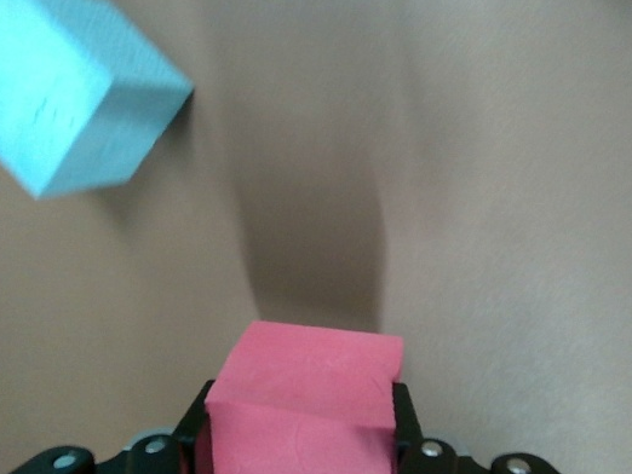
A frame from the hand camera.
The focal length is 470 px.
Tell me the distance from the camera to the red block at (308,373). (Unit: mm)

146

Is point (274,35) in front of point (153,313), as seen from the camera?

yes

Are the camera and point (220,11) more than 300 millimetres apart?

no

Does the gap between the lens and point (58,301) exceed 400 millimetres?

no

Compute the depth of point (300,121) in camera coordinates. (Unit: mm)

220

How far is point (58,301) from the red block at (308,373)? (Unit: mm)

202

